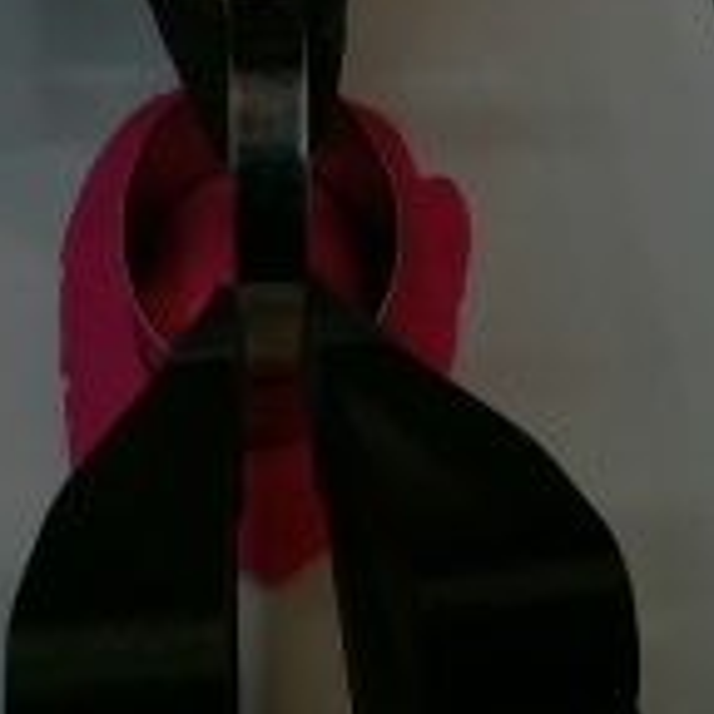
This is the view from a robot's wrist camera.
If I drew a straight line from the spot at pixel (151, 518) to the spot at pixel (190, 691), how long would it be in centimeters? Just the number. 1.9
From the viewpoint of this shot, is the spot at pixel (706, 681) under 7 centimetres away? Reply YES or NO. NO
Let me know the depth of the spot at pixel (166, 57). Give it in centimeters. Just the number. 17.4
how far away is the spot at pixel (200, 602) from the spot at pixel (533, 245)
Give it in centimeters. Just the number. 11.7
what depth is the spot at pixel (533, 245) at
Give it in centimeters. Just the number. 17.3
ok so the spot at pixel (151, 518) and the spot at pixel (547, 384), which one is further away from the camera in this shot spot at pixel (547, 384)
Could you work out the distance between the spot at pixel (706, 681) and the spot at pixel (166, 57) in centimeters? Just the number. 14.7
